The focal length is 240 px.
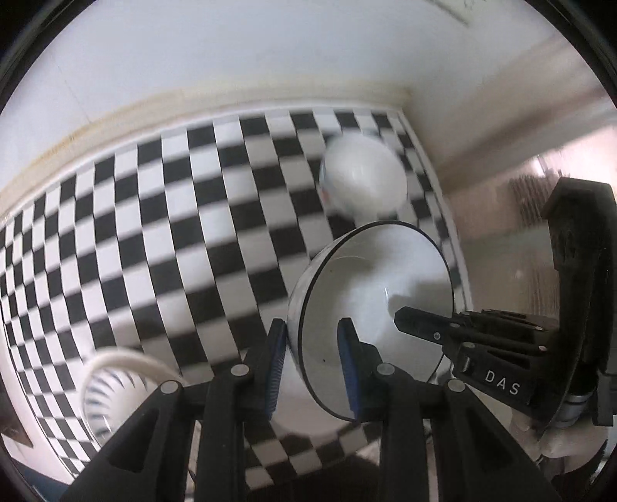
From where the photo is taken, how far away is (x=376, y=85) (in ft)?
1.153

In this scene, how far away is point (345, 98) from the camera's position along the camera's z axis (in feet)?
1.217

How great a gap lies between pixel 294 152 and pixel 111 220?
0.921 feet

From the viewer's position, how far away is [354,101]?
37.8 cm

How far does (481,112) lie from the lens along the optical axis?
0.999ft

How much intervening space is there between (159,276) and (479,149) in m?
0.619

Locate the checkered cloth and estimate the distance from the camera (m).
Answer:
(154, 231), 0.252 m

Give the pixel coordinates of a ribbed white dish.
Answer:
[116,390]

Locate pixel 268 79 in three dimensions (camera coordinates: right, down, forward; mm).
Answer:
(-64, -278, 286)

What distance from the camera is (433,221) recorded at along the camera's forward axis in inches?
15.35

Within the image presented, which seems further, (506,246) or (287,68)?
(506,246)

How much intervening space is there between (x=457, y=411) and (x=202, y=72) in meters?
0.405

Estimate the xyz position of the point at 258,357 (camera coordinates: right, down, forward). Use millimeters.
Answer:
(-21, 40, 89)

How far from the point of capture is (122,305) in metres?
0.227

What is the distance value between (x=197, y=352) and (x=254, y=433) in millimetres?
139

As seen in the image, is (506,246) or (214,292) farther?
(506,246)

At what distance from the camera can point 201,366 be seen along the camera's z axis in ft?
0.819

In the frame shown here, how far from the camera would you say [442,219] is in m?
0.399

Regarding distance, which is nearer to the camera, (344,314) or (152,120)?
(344,314)
